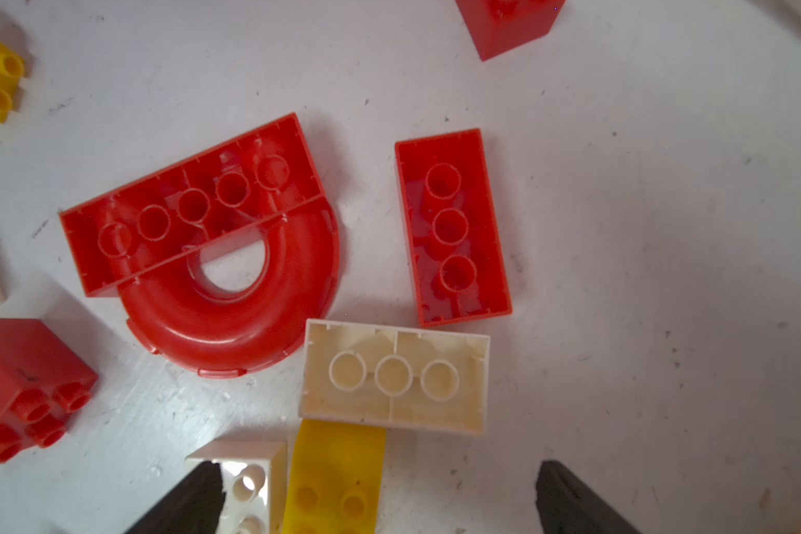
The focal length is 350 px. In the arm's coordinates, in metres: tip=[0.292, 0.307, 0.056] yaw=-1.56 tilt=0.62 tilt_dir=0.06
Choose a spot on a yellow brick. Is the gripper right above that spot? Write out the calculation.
Yellow brick: pixel (337, 463)
Going straight down, the gripper lands at: (382, 448)
Offset right in the picture ≈ -0.016 m
Offset up in the picture ≈ -0.005 m
Picture right, in the arm's axes = (cos(yaw), sin(yaw)) = (cos(-1.56), sin(-1.56)) = (0.011, -1.000)
Picture up, in the arm's axes = (-sin(yaw), cos(yaw)) = (1.000, 0.011)
Move = offset right · picture right + offset up · picture up = -0.016 · (0.011, -1.000) + (-0.005) · (1.000, 0.011) = (-0.005, 0.016) m
Target = tip + move = (0.292, 0.307) + (-0.005, 0.016) = (0.287, 0.323) m
Distance to move = √((-0.005)² + 0.016²) = 0.017 m
Lined up (within 0.02 m)? 0.017 < 0.02, so yes
